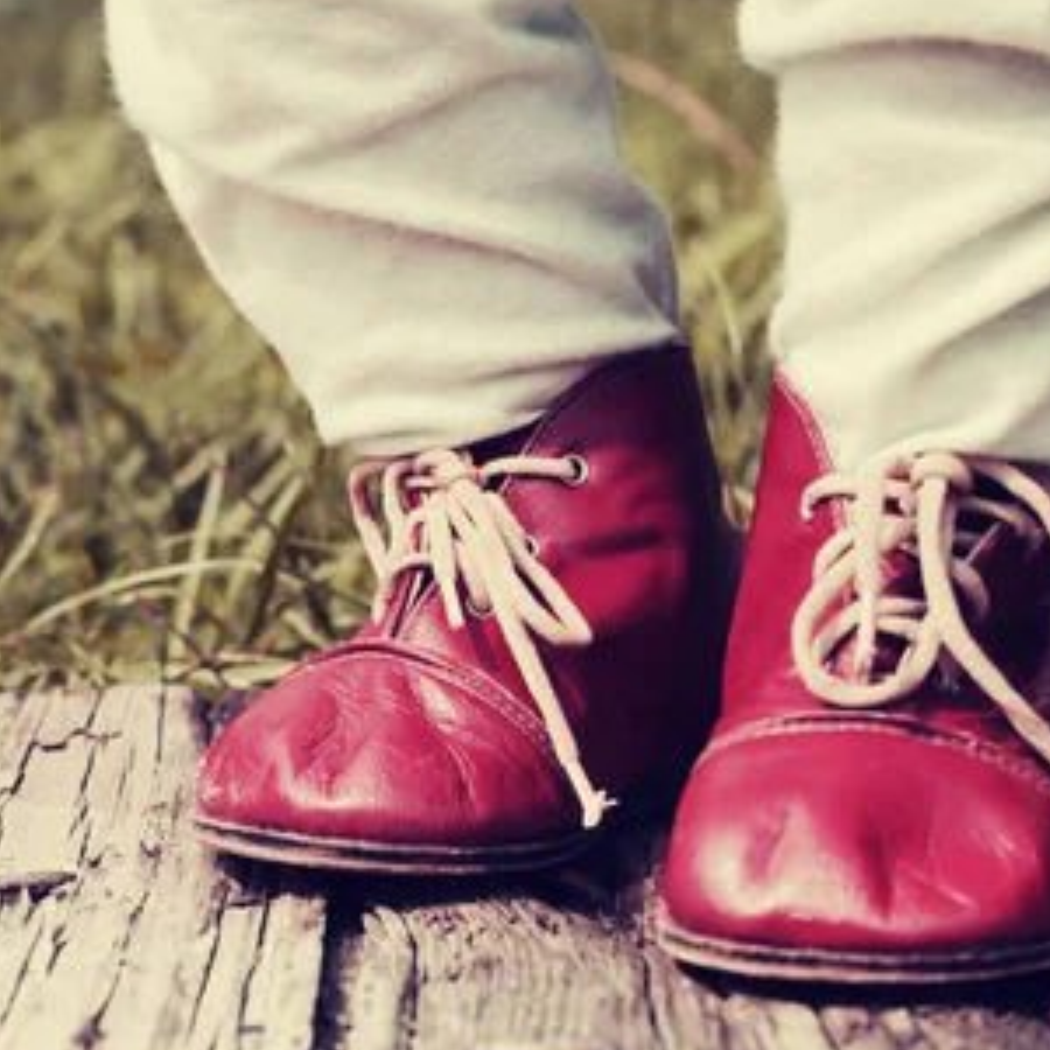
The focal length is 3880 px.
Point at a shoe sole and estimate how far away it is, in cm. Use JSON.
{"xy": [873, 960], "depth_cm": 55.4}
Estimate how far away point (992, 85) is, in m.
0.56
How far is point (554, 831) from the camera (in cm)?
61.1
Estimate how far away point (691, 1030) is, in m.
0.55
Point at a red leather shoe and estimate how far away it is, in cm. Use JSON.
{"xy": [890, 733], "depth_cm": 58.5}
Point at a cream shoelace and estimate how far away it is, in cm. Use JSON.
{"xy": [950, 586], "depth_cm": 58.7}
